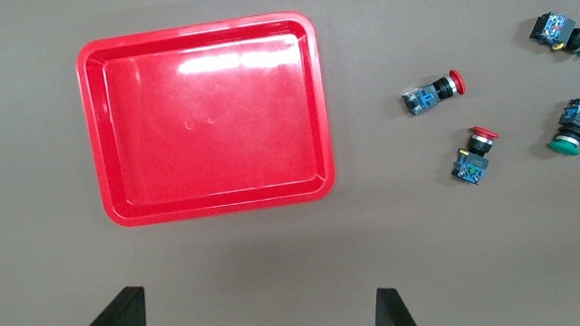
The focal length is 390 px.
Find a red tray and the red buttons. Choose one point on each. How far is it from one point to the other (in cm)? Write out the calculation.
Red tray: at (208, 119), depth ~ 56.8 cm
Red buttons: at (433, 93), depth ~ 54.1 cm
Difference in the image plane ~ 31.9 cm
Depth difference = 56.8 - 54.1 = 2.7 cm
Straight-line distance = sqrt(difference in the image plane**2 + depth difference**2) = sqrt(31.9**2 + 2.7**2) = 32.0 cm
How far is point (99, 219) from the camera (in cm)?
58.7
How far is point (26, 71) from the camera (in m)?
0.561
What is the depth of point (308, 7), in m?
0.552
